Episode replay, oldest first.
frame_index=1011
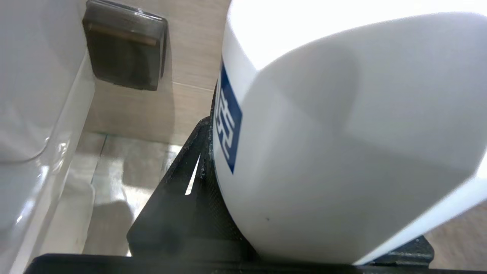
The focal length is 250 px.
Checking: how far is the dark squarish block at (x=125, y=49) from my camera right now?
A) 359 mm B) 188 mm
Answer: A
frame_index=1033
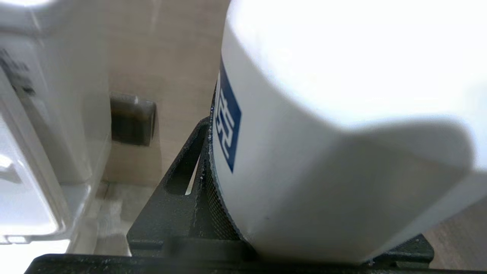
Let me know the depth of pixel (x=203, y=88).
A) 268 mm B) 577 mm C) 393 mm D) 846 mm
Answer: B
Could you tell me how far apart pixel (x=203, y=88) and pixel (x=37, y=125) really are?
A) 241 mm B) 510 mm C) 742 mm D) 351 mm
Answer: D
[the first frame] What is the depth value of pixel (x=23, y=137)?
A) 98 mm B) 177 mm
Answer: B
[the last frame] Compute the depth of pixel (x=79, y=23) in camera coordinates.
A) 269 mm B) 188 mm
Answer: A
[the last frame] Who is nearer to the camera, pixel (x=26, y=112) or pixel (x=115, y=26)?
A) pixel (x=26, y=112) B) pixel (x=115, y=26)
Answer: A
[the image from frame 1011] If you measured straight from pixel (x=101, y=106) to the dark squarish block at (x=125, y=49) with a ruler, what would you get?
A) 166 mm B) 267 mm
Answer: B
